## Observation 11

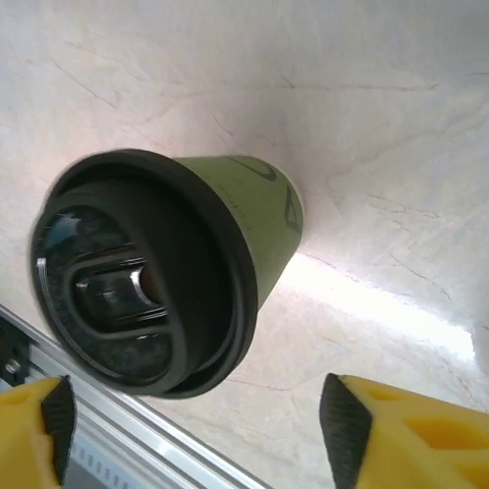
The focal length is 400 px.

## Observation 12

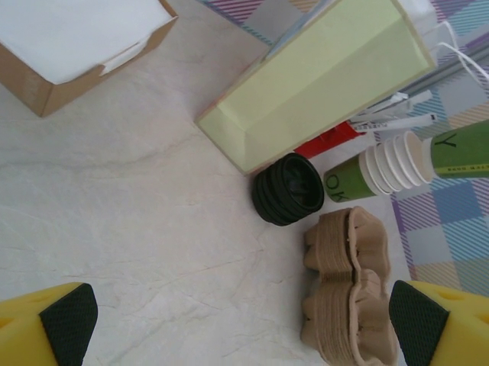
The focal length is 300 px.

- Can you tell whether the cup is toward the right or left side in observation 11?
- Left.
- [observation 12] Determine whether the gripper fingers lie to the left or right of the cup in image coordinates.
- Left.
